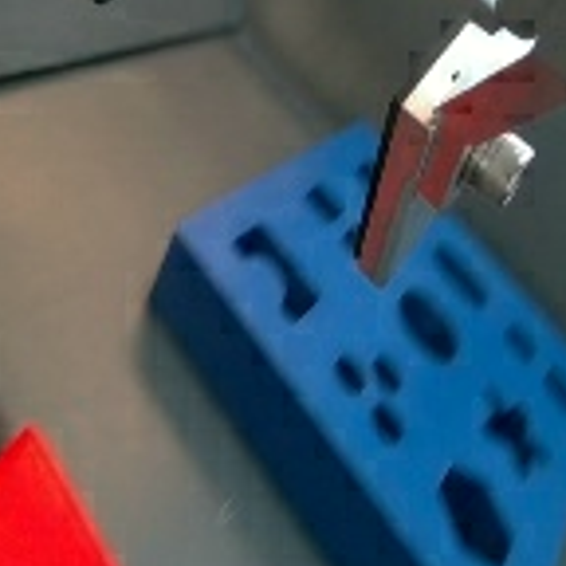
**Question:** What distance is the surface at column 127, row 5 from the camera at?
**Answer:** Estimated at 48.4 centimeters.

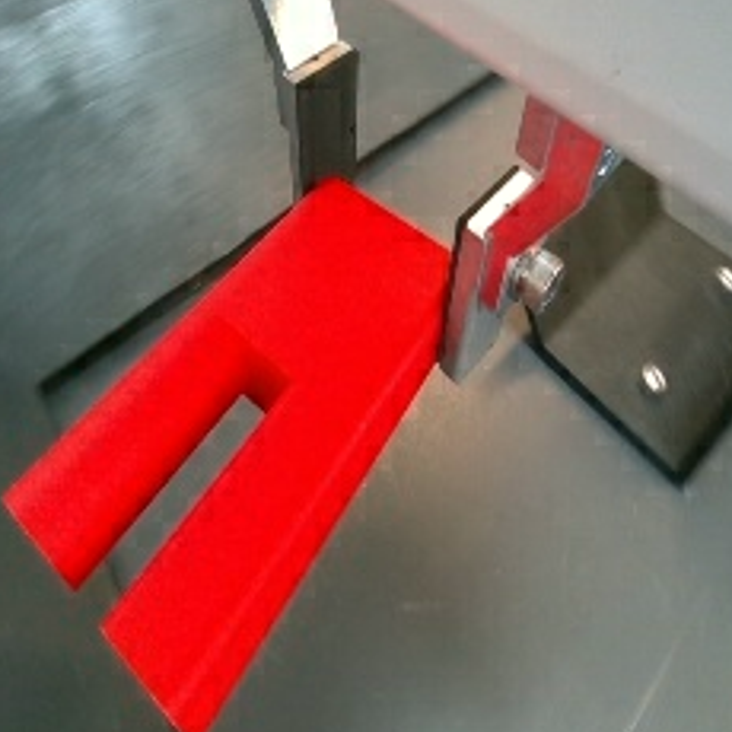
**Question:** What distance is the surface at column 625, row 606 from the camera at?
**Answer:** Estimated at 19.7 centimeters.

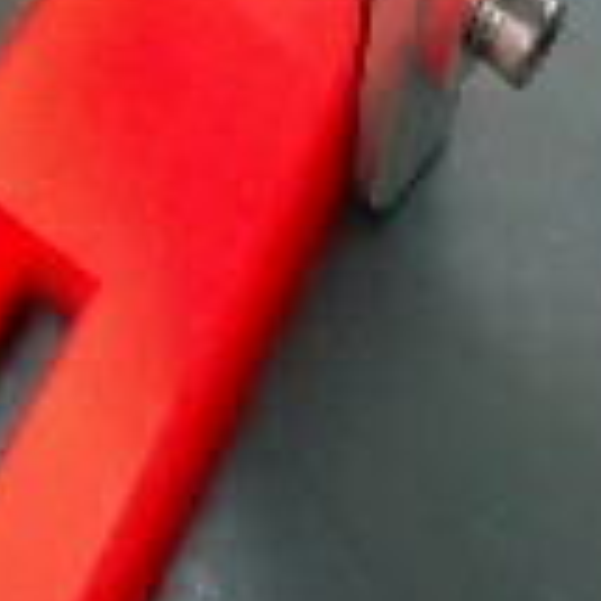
**Question:** What distance is the surface at column 199, row 362 from the camera at?
**Answer:** Estimated at 10.9 centimeters.

